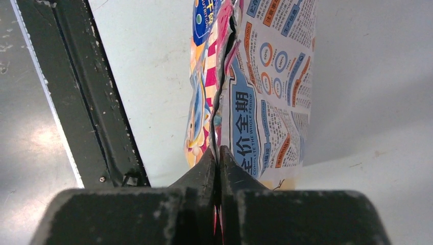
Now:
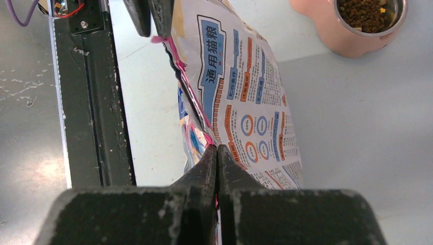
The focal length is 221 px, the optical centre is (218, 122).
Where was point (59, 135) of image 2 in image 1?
[45, 102]
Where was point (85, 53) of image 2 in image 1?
[51, 4]
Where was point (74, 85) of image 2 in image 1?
[49, 45]
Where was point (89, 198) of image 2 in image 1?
on the gripper
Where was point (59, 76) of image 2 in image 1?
[29, 35]
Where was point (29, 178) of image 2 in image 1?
[26, 148]
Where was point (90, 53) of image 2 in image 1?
[57, 4]
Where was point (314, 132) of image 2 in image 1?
[315, 74]
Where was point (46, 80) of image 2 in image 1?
[15, 42]
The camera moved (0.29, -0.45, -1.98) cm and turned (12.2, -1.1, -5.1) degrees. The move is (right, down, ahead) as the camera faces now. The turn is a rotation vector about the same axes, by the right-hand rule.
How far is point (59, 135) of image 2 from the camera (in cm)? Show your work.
Match in image 1: (45, 102)
Lens distortion: small
Corrected for the turn = (45, 102) rotated by (-12.2, 1.1, 5.1) degrees = (53, 134)
Parallax in x = 53 - 59 = -6 px, too small to triangulate
Depth ≈ 44.0 cm
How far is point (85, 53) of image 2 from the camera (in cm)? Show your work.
Match in image 1: (51, 4)
Lens distortion: small
Corrected for the turn = (51, 4) rotated by (-12.2, 1.1, 5.1) degrees = (80, 48)
Parallax in x = 80 - 85 = -5 px, too small to triangulate
Depth ≈ 46.0 cm
